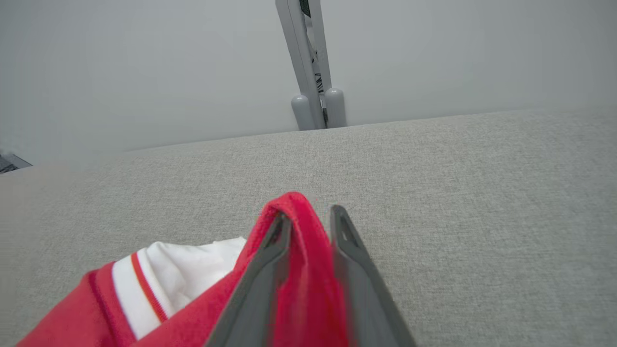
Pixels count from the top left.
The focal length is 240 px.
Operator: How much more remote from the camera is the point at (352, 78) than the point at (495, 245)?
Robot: about 10.4 inches
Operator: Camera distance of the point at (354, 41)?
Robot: about 13.7 inches
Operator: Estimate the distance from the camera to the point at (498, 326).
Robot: about 4.3 inches
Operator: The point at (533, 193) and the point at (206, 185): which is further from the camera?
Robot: the point at (206, 185)
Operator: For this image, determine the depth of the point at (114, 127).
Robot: about 19.2 inches
